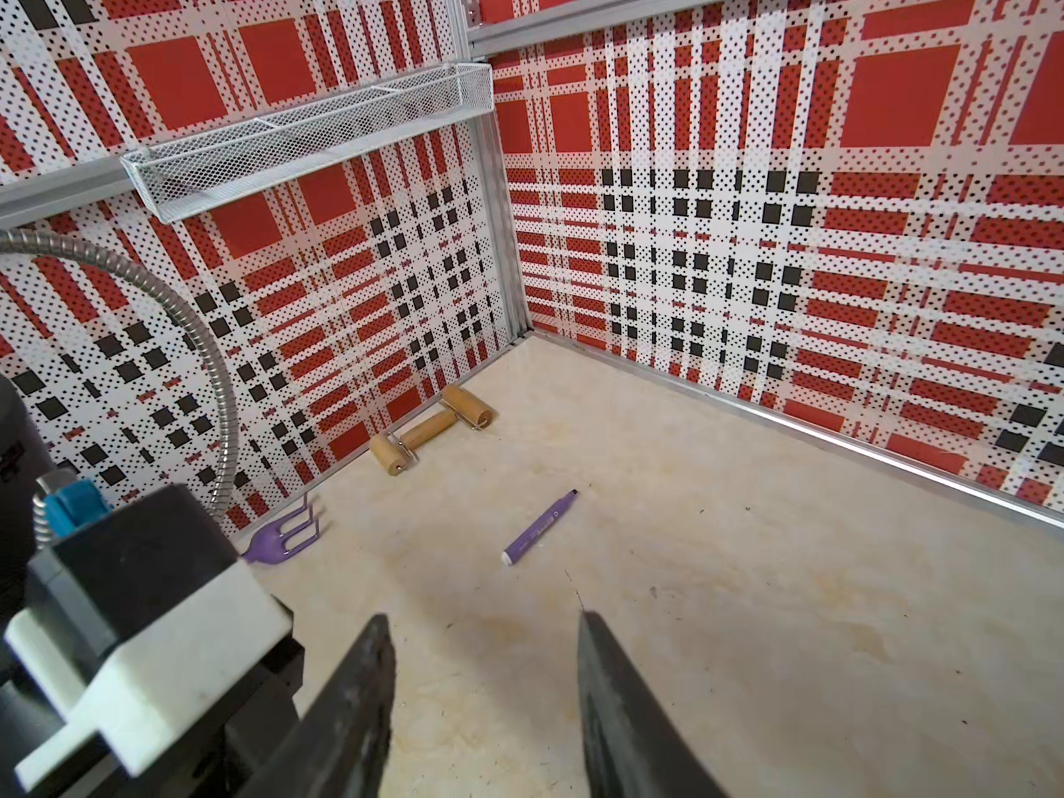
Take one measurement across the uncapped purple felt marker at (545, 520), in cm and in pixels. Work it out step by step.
Physical size ≈ 12.2 cm
Edges: (504, 562), (576, 490)
Size in pixels = √((576 − 504)² + (562 − 490)²) = 102 px
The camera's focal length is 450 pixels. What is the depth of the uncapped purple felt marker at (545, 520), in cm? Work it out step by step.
Depth = focal length × physical size ÷ size in pixels = 450 × 12.2 ÷ 102 = 53.8 cm
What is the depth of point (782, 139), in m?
0.466
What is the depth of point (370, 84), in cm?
60.0
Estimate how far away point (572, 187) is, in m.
0.687
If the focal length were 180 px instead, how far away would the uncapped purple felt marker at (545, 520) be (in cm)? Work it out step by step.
Depth = focal length × physical size ÷ size in pixels = 180 × 12.2 ÷ 102 = 21.5 cm
